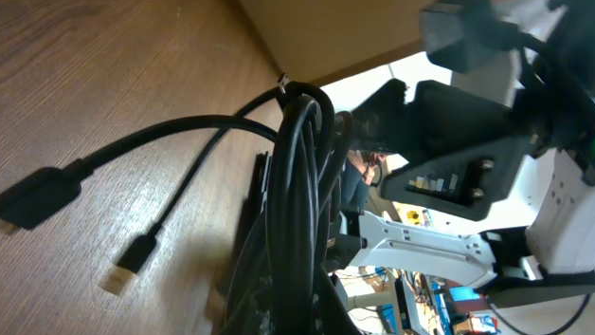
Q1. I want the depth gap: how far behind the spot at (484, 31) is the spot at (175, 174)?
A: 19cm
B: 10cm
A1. A

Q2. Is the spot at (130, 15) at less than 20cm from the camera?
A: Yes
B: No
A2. B

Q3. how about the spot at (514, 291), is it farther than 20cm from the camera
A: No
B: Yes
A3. B

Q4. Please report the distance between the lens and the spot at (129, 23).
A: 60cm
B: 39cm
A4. B

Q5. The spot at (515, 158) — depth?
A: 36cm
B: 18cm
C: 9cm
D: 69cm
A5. B

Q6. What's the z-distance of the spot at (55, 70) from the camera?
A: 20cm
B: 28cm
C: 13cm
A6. B

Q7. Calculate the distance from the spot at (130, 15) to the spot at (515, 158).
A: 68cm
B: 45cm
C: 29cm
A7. B

